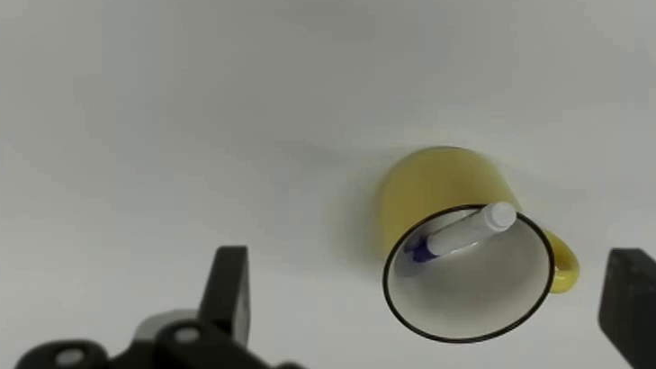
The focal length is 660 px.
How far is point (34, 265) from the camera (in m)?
0.466
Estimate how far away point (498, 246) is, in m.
0.416
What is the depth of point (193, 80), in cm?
39.8
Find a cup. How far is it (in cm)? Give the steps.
Location: (465, 295)
Endpoints: (386, 175), (520, 323)
Size in pixels = sqrt((520 - 386)^2 + (323 - 175)^2) = 200 px
Actual size ≈ 12.1 cm
Depth = focal length * actual size / size in pixels = 660 * 12.1 / 200 = 39.9 cm
